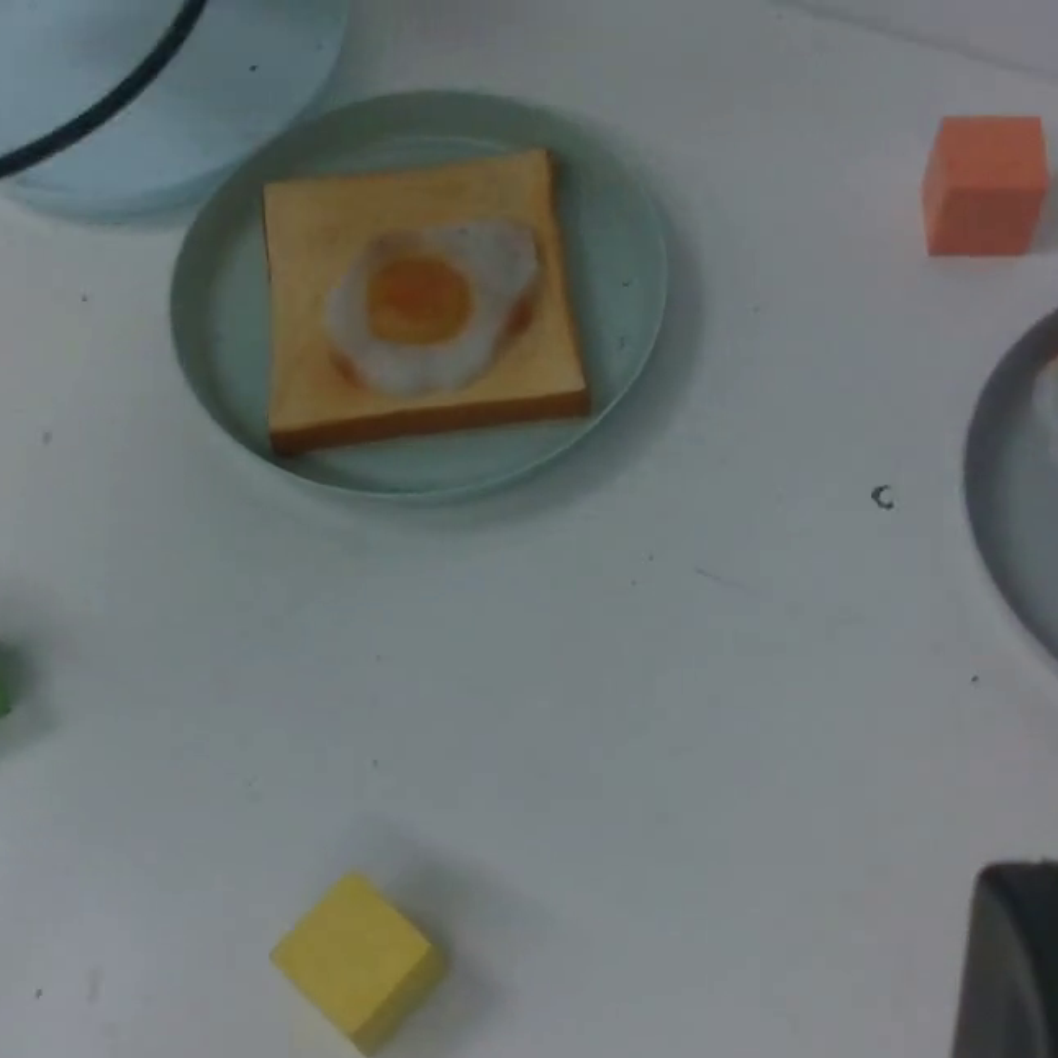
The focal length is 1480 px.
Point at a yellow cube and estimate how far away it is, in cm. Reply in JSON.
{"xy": [354, 955], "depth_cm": 43.2}
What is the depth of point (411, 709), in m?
0.501
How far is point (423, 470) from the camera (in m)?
0.539
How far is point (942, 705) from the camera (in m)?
0.488
